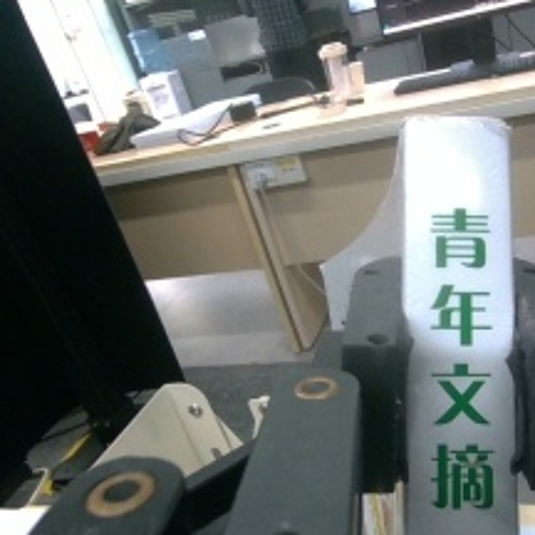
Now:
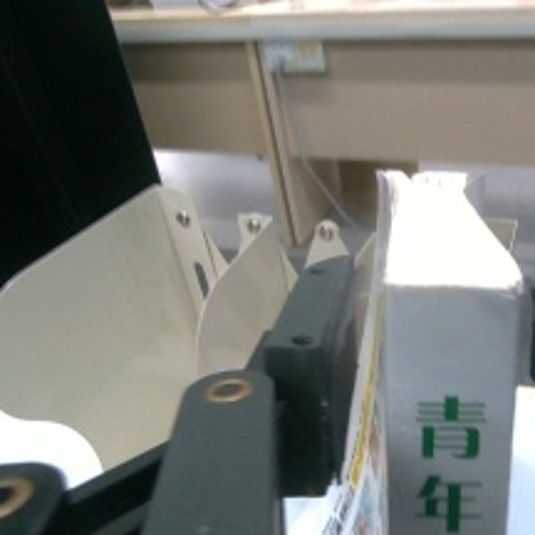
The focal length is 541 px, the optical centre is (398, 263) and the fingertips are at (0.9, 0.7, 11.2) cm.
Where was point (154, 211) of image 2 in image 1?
[167, 408]
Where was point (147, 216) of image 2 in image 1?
[161, 414]
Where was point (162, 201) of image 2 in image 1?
[173, 398]
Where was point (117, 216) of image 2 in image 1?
[136, 420]
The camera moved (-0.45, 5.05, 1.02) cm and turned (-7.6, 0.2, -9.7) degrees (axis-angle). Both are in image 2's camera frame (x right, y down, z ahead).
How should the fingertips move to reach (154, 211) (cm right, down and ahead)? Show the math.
Same point in image 1: (167, 408)
Lens distortion: small
Corrected for the turn = (167, 408) rotated by (7.6, -0.2, 9.7) degrees = (155, 294)
Parallax in y = 294 - 211 = 83 px
Pixels from centre = 294 - 263 = 31 px
Depth = (focal length × move down - pixels from centre × move ahead) / parallax = (541 × 5.05 - 31 × 1.02) / 83 = (2732.05 - 31.62) / 83 = 2700.43 / 83 = 32.5 cm
Right of the camera = (x - centre x) × depth / focal length = (154 - 398) × 32.5 / 541 = -14.7 cm
Down from the camera = (y - centre y) × depth / focal length = (211 - 263) × 32.5 / 541 = -3.1 cm
From the fingertips = (right, down, depth) - fingertips = (-14.7, -3.1, 32.5) - (0.9, 0.7, 11.2) = (-15.6, -3.8, 21.3) cm
Is that point where the fingertips would close? no
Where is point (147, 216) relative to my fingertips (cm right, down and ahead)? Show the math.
Same point in image 1: (161, 414)
Lens distortion: small
Corrected for the turn = (161, 414) rotated by (7.6, -0.2, 9.7) degrees = (149, 299)
Parallax in y = 299 - 216 = 83 px
Pixels from centre = 299 - 263 = 36 px
Depth = (focal length × move down - pixels from centre × move ahead) / parallax = (541 × 5.05 - 36 × 1.02) / 83 = (2732.05 - 36.72) / 83 = 2695.33 / 83 = 32.5 cm
Right of the camera = (x - centre x) × depth / focal length = (147 - 398) × 32.5 / 541 = -15.1 cm
Down from the camera = (y - centre y) × depth / focal length = (216 - 263) × 32.5 / 541 = -2.8 cm
From the fingertips = (right, down, depth) - fingertips = (-15.1, -2.8, 32.5) - (0.9, 0.7, 11.2) = (-16.0, -3.5, 21.3) cm
Is that point where the fingertips would close? no
